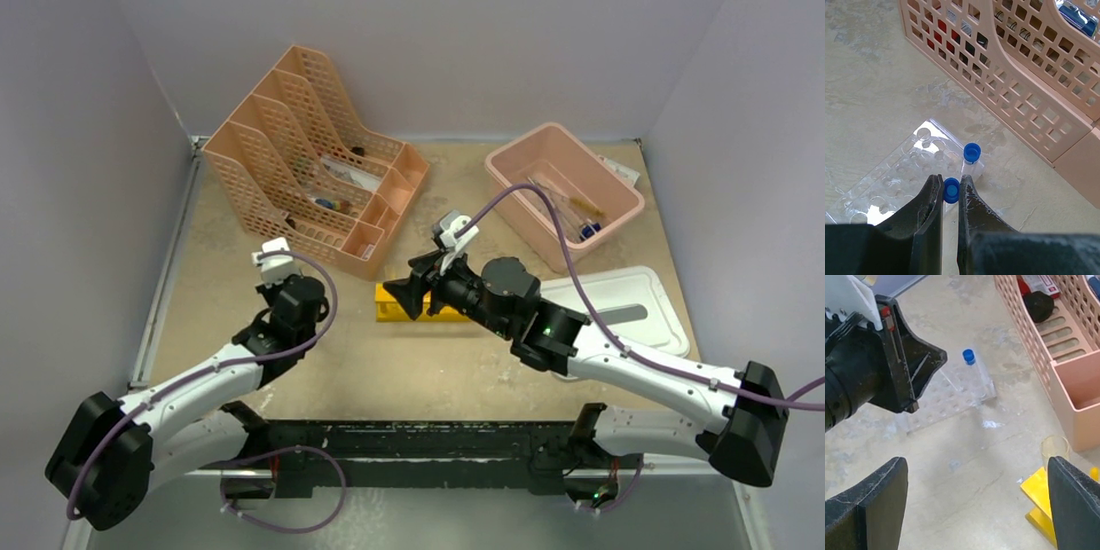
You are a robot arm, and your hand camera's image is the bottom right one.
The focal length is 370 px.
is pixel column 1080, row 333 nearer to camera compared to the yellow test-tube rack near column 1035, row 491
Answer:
no
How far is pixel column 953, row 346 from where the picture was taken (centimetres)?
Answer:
56.2 centimetres
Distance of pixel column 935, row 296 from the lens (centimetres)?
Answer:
63.9 centimetres
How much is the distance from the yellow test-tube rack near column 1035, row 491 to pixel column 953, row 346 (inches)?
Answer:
12.2 inches
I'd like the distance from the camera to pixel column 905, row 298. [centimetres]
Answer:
65.5 centimetres
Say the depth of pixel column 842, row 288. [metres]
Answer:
0.260 metres
